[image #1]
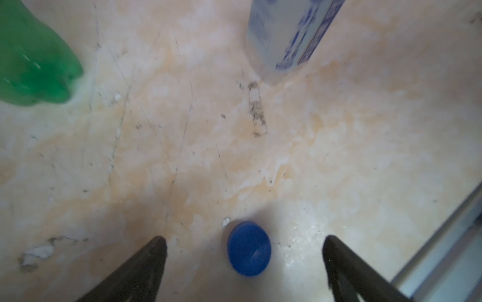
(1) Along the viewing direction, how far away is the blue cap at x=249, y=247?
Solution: Close to 12.0 centimeters.
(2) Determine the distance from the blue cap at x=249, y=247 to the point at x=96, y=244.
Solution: I'd say 10.8 centimeters.
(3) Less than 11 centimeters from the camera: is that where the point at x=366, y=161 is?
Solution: Nope
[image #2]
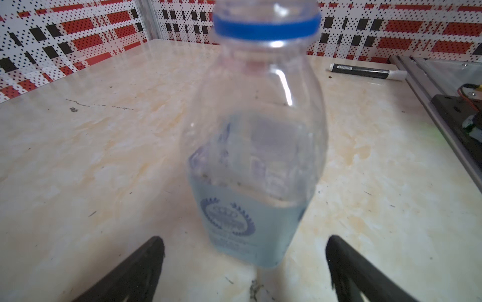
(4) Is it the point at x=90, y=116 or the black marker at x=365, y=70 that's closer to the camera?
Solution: Pretty sure it's the point at x=90, y=116.
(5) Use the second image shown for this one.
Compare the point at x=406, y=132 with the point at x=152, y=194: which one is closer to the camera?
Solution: It's the point at x=152, y=194.
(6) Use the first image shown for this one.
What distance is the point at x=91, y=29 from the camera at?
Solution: Somewhere near 17.2 centimeters.
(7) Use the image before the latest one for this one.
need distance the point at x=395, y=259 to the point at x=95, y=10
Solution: I get 36.5 centimeters.
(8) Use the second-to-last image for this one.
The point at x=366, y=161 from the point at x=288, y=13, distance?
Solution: That's roughly 14.2 centimeters.
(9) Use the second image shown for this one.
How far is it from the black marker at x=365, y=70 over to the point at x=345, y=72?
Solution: That's roughly 3.6 centimeters.
